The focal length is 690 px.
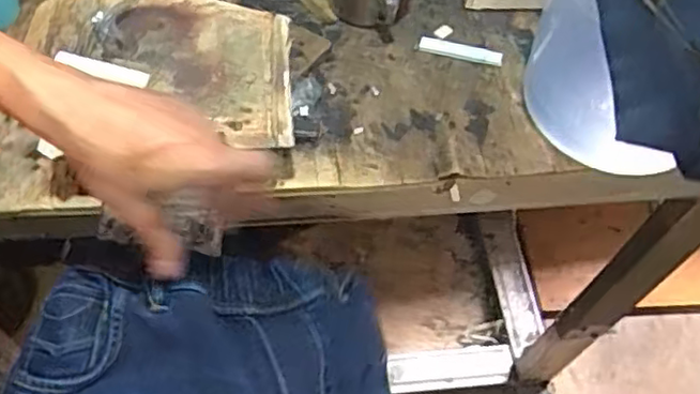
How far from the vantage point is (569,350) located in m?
1.306

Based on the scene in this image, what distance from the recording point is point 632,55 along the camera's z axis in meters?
0.455

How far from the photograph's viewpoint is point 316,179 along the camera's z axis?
62.3cm

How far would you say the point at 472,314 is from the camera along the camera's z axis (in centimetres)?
143.8

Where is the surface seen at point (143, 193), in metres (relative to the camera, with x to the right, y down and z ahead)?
(-0.126, -0.003, 0.410)

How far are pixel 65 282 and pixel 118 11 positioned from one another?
0.278 m

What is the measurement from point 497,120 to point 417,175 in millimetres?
101

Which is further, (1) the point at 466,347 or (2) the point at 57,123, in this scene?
(1) the point at 466,347

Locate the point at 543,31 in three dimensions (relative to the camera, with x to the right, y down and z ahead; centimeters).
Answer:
(18.9, -16.5, 68.7)

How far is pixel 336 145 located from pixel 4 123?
319 millimetres

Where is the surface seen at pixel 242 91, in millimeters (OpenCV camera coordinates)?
(-97, -94, 598)

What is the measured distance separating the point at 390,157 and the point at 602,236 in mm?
974

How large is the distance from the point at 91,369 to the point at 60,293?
0.058 metres

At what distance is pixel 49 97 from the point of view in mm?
369

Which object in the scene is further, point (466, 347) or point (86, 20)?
point (466, 347)

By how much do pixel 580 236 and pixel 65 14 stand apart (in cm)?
118.2

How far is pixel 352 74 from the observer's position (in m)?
0.683

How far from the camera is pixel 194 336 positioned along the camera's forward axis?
1.552 ft

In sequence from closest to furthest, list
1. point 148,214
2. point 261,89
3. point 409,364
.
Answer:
1. point 148,214
2. point 261,89
3. point 409,364

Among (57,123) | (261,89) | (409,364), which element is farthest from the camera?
(409,364)

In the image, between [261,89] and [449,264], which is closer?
[261,89]

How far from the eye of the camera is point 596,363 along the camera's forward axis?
1427mm

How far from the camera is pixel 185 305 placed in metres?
0.481
